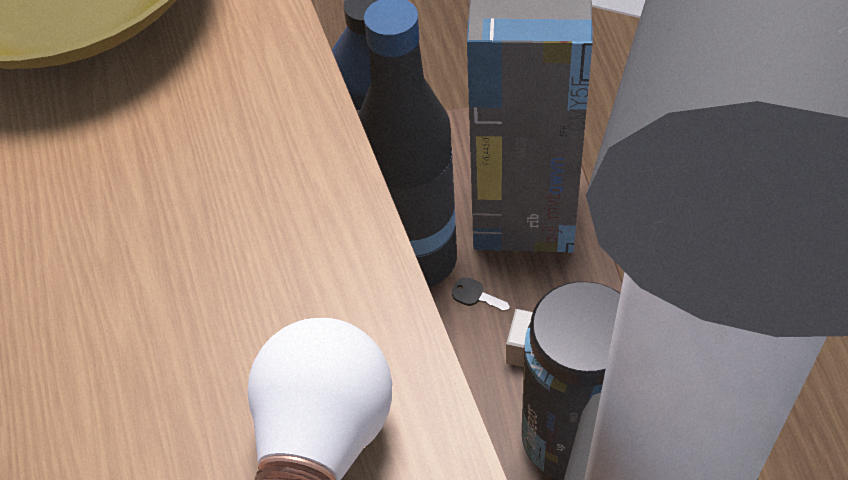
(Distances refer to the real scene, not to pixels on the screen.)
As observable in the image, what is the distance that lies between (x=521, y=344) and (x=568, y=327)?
0.409 ft

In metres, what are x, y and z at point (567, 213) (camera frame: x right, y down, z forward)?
(0.098, -0.018, 0.777)

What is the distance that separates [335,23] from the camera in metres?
2.138

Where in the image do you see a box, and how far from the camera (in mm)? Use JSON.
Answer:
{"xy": [527, 120], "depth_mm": 704}

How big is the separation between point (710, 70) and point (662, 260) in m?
0.055

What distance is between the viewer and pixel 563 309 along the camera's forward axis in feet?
2.049

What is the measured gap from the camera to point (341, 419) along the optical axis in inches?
13.88

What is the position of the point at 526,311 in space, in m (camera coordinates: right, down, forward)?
(0.068, 0.047, 0.755)

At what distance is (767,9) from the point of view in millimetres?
239

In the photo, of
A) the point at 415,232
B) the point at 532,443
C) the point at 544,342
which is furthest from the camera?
the point at 415,232

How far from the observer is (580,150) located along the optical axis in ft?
2.373

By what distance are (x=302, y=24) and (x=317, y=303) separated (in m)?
0.150

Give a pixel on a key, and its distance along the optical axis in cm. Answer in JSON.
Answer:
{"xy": [475, 294], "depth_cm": 79.4}

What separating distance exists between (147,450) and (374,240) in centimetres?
11.5

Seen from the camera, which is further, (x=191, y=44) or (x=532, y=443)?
(x=532, y=443)

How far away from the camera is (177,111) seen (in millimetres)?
484

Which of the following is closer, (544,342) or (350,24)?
(544,342)

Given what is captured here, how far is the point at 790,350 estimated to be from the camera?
0.321 metres

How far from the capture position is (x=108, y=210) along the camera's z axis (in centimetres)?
45.4
